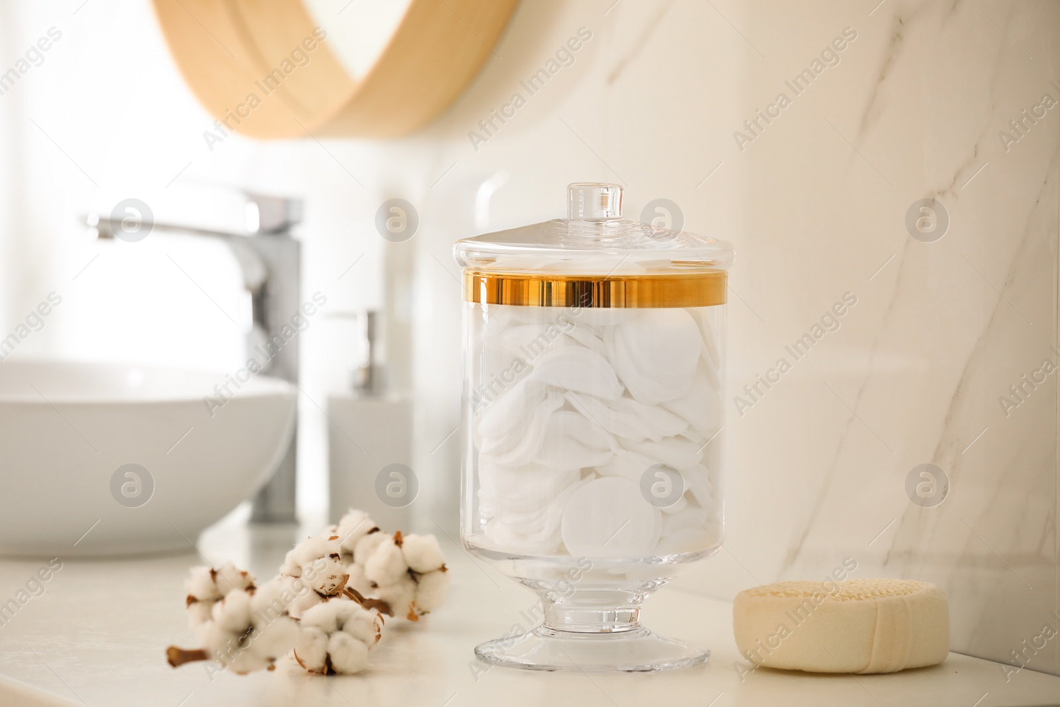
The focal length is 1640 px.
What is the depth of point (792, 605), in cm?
74.2
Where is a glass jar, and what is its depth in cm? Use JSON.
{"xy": [593, 425], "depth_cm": 72.7}
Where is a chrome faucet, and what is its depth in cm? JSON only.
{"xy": [266, 307], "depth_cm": 129.4}
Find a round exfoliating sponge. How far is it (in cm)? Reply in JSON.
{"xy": [843, 625], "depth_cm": 74.2}
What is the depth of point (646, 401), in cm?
72.9
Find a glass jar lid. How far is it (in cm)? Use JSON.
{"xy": [593, 261], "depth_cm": 74.0}
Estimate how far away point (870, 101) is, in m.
0.837
